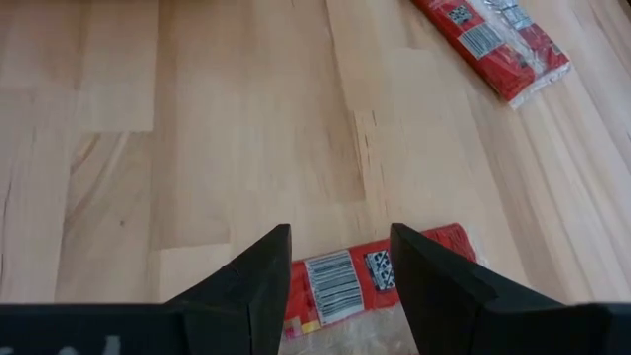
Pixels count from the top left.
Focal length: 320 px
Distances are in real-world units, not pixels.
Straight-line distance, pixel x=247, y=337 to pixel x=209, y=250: 0.141 m.
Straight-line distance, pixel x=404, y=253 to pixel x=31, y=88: 0.249 m.
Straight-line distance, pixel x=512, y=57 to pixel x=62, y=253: 0.368 m.
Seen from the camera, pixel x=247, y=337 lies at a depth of 0.057 m.
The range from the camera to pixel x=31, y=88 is 0.203 m.
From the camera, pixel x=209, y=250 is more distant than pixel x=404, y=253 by 0.098 m.
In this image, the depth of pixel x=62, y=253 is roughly 0.172 m.
